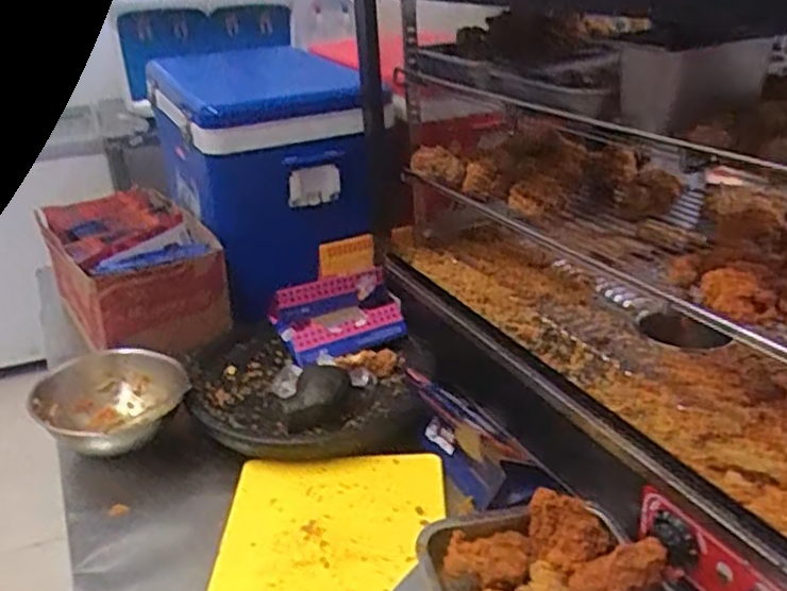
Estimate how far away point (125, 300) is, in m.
1.11
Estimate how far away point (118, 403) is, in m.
0.94
